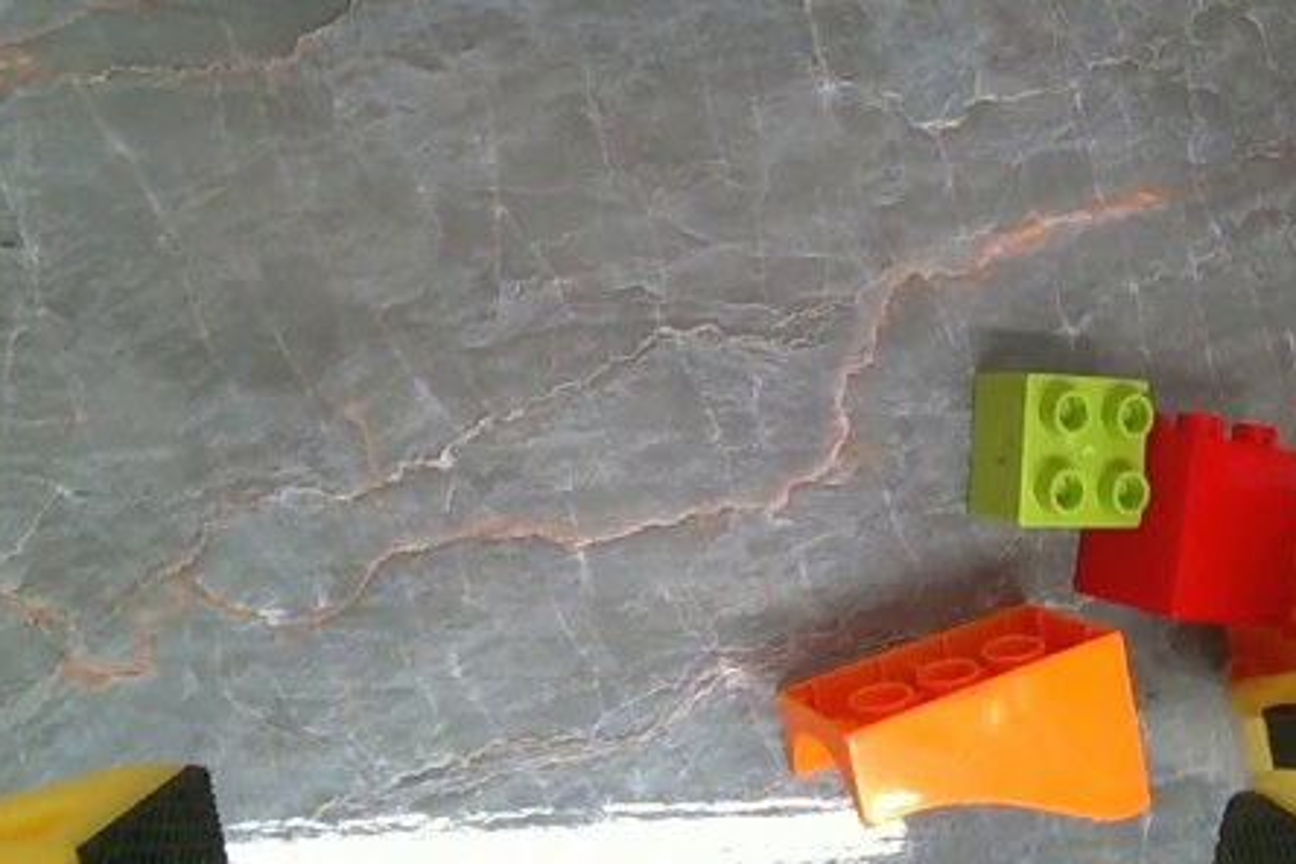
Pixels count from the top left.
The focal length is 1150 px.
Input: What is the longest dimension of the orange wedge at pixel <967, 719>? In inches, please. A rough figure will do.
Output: It comes to about 3 inches.
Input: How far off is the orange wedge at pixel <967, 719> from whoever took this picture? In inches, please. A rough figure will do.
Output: About 9 inches from the camera.
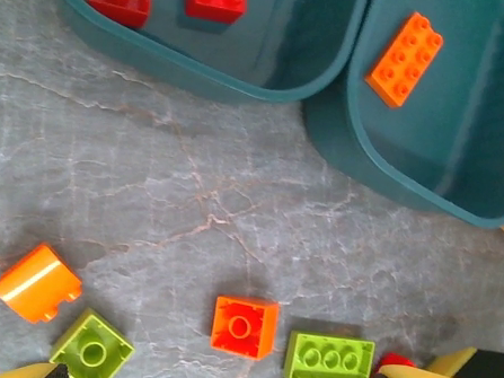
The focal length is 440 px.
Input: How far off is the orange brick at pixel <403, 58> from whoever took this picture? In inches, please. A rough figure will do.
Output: About 12 inches from the camera.
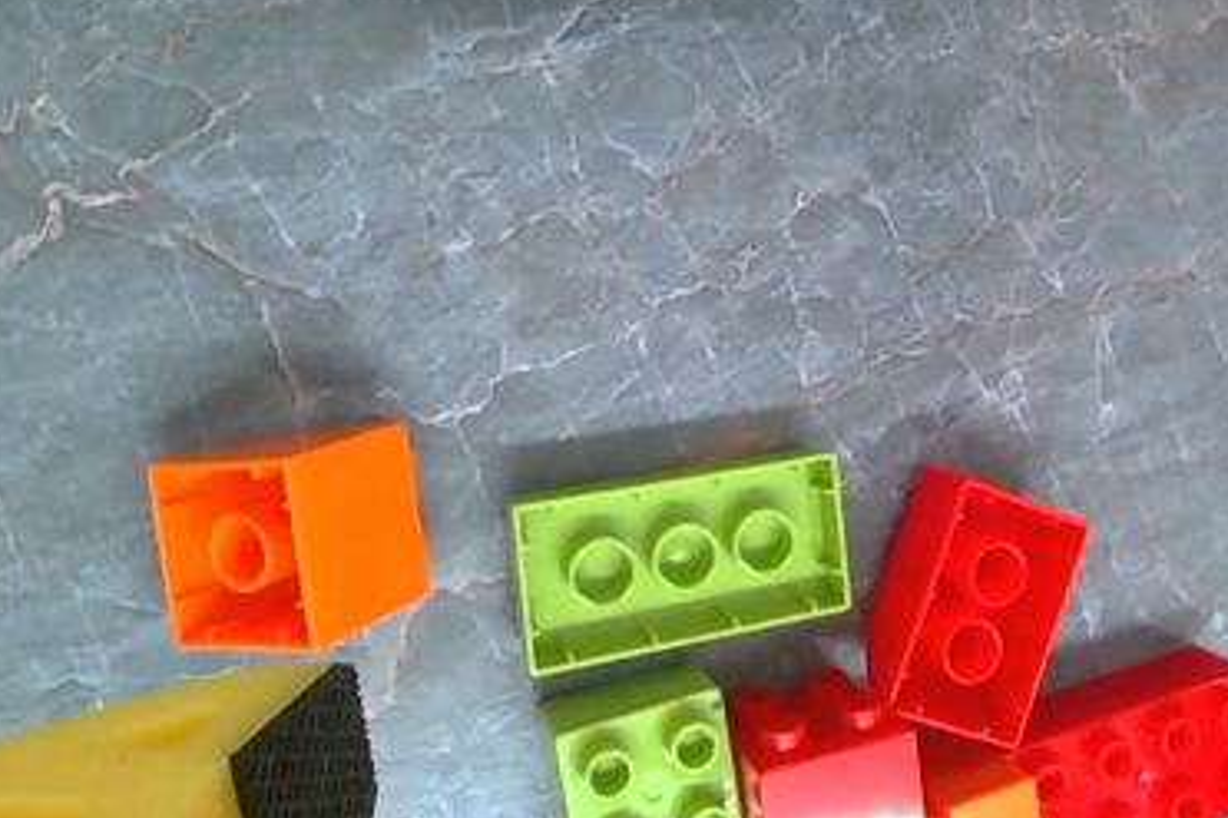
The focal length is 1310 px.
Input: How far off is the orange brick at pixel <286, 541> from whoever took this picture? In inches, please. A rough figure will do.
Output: About 8 inches from the camera.
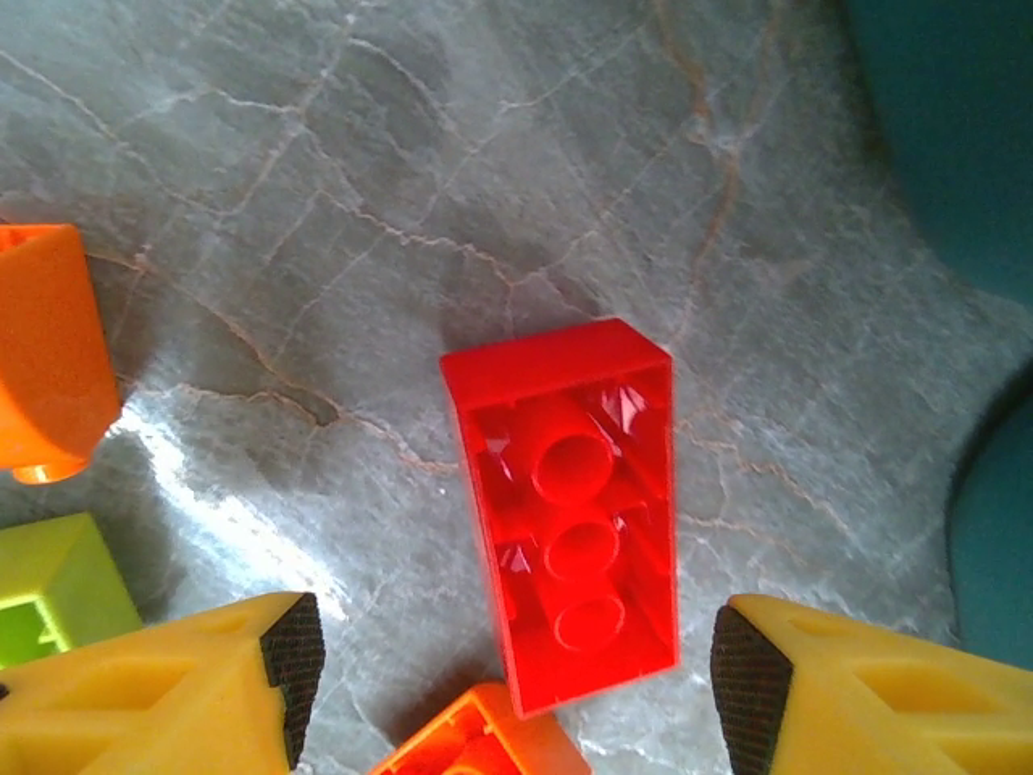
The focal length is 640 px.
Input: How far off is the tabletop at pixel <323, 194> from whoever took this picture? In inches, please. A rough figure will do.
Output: About 4 inches from the camera.
